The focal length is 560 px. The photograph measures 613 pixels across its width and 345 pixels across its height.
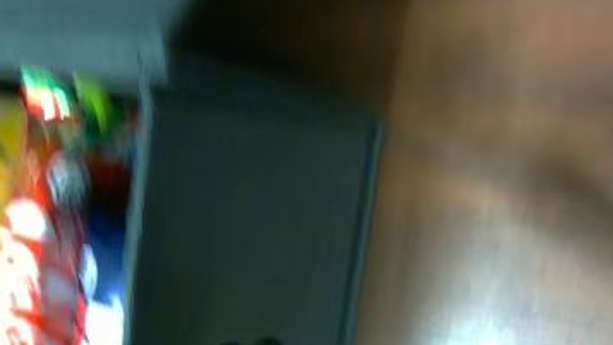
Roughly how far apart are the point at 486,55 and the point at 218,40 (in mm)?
84

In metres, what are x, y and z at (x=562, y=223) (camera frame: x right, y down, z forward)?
(0.055, 0.011, 0.128)

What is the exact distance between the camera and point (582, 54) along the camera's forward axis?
12.6cm

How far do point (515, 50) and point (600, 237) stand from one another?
0.147 feet

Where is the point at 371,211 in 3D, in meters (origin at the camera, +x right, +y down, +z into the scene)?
(0.017, 0.011, 0.151)

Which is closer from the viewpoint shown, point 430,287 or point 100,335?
point 100,335

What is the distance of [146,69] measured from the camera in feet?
0.297

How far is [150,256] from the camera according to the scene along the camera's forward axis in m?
0.093

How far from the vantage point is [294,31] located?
0.164m

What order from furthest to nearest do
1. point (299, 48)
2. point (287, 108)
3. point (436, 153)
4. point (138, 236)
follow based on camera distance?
point (299, 48)
point (436, 153)
point (287, 108)
point (138, 236)

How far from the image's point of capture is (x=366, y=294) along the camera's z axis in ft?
0.500

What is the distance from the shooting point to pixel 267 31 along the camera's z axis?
16.9 centimetres

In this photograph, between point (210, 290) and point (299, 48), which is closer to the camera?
point (210, 290)

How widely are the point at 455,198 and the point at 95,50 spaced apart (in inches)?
3.55

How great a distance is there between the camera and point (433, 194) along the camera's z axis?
0.143 meters

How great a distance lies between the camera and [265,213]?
0.117 meters

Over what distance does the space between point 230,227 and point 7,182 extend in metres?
0.070

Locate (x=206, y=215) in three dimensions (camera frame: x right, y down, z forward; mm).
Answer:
(-19, 8, 103)

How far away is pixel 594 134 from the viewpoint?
12.5 cm

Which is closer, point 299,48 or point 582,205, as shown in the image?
point 582,205

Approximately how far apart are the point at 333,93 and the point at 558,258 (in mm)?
69

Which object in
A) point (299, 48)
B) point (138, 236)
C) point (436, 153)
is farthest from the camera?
point (299, 48)
